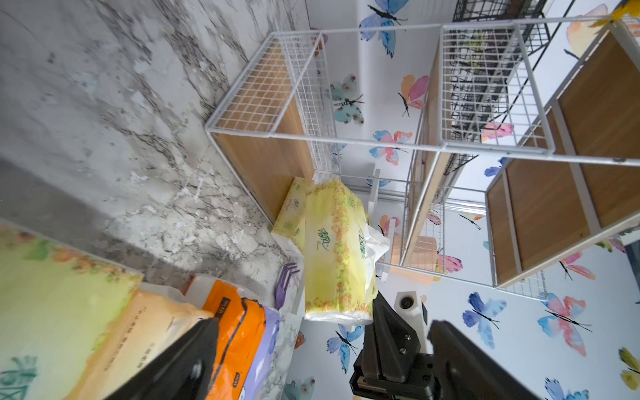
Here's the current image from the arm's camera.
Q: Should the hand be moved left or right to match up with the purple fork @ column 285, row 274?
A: Left
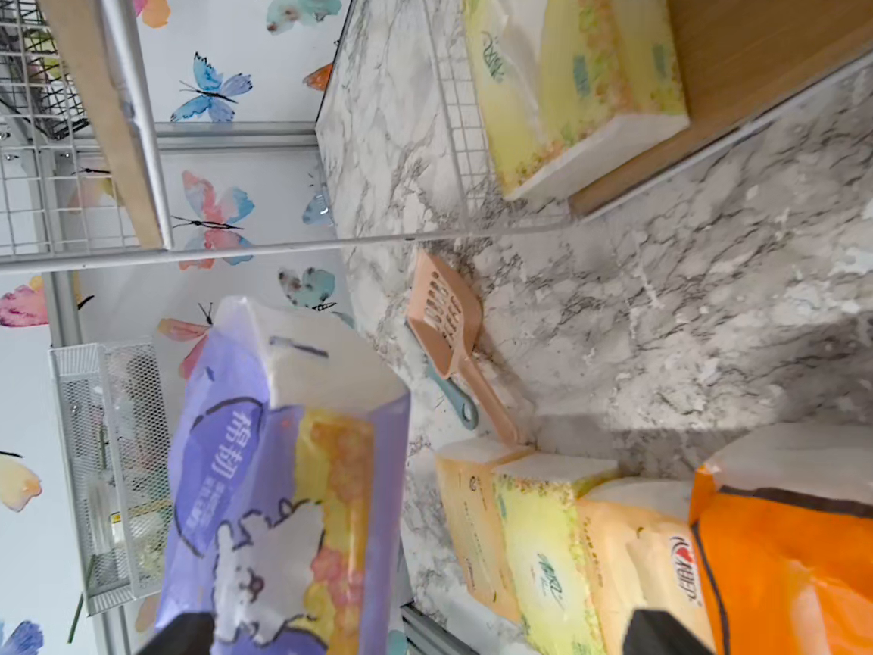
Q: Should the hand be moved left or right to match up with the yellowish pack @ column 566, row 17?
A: Right
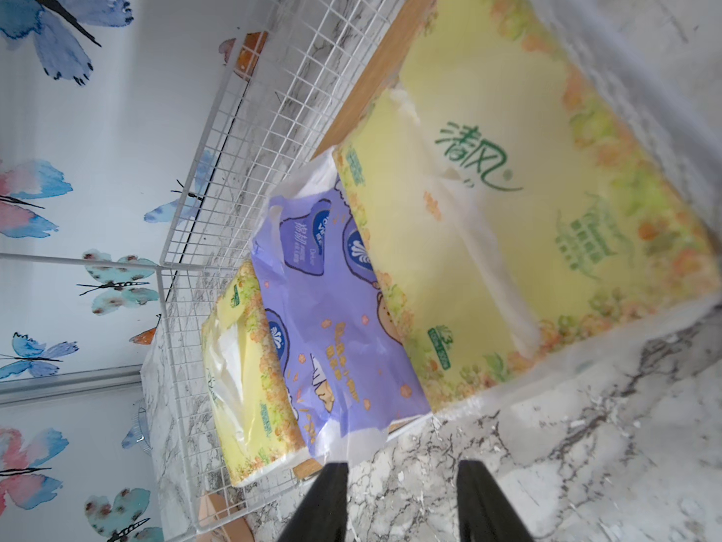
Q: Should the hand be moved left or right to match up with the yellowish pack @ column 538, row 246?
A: Right
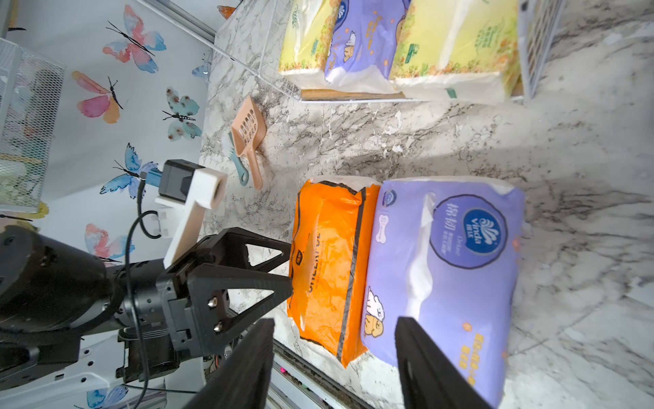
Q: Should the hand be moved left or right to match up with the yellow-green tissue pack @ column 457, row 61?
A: Right
